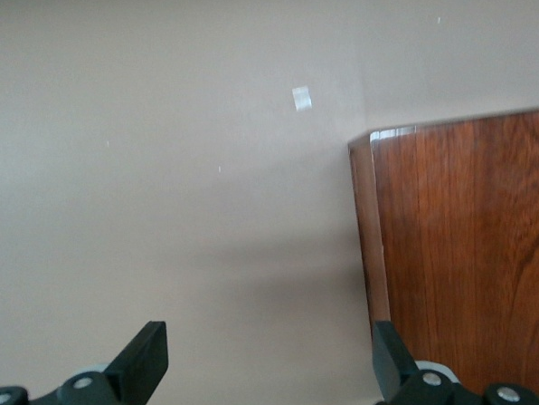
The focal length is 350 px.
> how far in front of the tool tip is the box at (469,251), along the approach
Approx. 16.9 cm.
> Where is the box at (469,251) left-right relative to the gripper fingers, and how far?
18.0 cm right, roughly.
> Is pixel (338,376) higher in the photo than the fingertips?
No.
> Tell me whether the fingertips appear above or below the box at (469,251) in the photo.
In the photo, the fingertips are below the box at (469,251).
